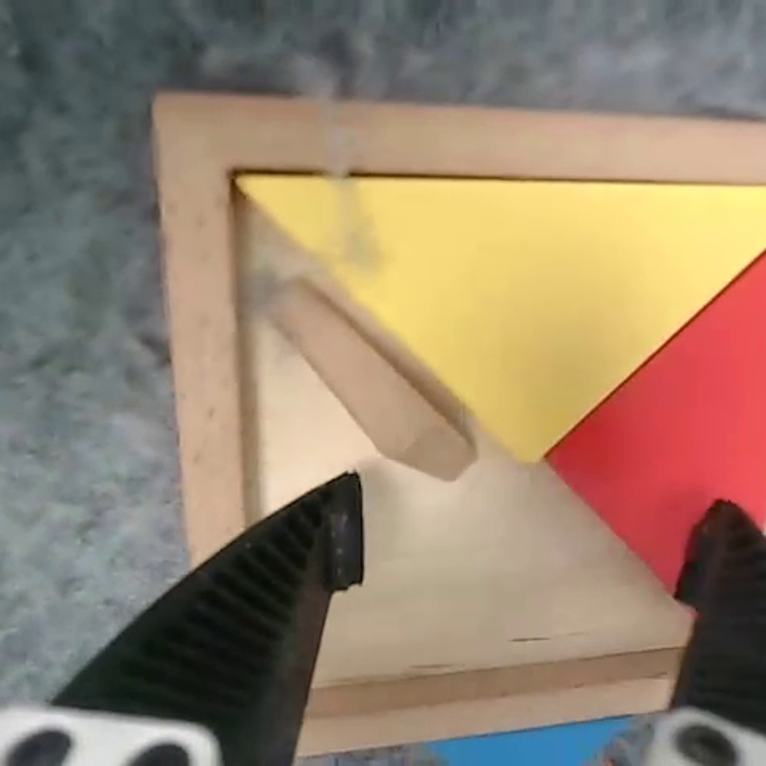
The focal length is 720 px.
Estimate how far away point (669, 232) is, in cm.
12.1
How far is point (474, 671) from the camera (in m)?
0.15
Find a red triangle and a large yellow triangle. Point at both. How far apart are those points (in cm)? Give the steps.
Red triangle: pixel (688, 434), depth ~ 13.3 cm
Large yellow triangle: pixel (532, 291), depth ~ 11.9 cm
Gap in the image plane ~ 4.0 cm
Depth gap = 13.3 - 11.9 = 1.4 cm
Straight-line distance = sqrt(gap in the image plane**2 + depth gap**2) = sqrt(4.0**2 + 1.4**2) = 4.2 cm
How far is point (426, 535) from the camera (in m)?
0.14
